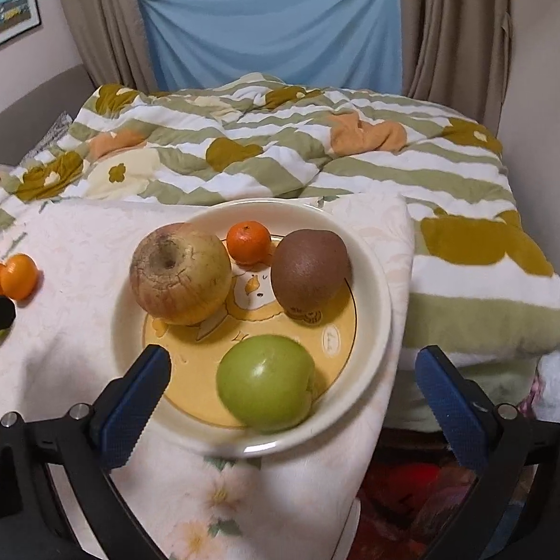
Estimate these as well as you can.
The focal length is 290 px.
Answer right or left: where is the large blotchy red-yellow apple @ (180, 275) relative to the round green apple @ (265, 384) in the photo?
left
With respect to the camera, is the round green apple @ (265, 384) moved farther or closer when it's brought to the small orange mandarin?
farther
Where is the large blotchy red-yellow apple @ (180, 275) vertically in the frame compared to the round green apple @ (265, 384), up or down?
up
